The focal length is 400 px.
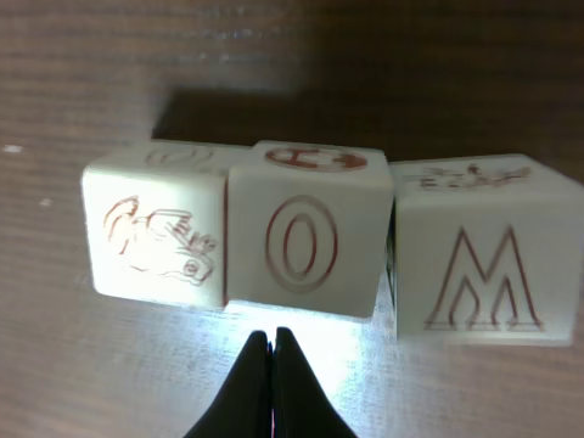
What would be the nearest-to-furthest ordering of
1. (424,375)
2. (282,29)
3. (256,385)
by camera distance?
(256,385) < (282,29) < (424,375)

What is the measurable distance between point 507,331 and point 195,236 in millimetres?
61

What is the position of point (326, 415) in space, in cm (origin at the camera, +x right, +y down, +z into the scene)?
(0.5, 2.9, 5.9)

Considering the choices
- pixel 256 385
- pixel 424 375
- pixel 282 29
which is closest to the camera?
pixel 256 385

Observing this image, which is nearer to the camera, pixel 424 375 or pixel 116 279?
pixel 116 279

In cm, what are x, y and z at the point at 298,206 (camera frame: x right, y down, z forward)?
(0.1, -0.2, 7.2)

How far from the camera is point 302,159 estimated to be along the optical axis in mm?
81

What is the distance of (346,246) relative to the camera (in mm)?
73

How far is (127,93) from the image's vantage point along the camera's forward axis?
9.9cm

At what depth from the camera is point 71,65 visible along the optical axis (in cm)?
9.8

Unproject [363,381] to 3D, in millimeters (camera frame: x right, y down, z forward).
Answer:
(21, 49, 121)

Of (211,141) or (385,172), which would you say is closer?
(385,172)

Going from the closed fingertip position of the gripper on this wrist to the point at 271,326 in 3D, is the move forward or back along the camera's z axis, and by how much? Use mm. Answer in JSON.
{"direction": "forward", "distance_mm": 24}

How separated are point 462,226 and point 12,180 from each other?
12.2 centimetres

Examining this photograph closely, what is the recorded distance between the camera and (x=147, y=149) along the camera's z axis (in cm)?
9.0

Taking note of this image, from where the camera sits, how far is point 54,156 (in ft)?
0.355

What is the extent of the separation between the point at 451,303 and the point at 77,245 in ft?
0.346

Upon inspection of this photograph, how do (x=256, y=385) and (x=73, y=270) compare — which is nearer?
(x=256, y=385)

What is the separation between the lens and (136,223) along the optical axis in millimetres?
78

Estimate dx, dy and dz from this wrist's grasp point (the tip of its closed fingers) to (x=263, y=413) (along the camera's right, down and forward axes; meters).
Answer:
(0.002, -0.001, -0.027)

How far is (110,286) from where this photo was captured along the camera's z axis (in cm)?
8.4

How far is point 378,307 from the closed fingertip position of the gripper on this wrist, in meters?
0.037

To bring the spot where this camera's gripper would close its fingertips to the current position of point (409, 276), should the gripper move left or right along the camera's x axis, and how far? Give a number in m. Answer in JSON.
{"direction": "right", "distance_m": 0.028}

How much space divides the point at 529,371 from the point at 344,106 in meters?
0.088

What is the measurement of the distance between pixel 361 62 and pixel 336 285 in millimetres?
50

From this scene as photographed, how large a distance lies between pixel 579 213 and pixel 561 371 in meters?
0.065

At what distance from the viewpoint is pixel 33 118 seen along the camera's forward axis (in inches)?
4.13
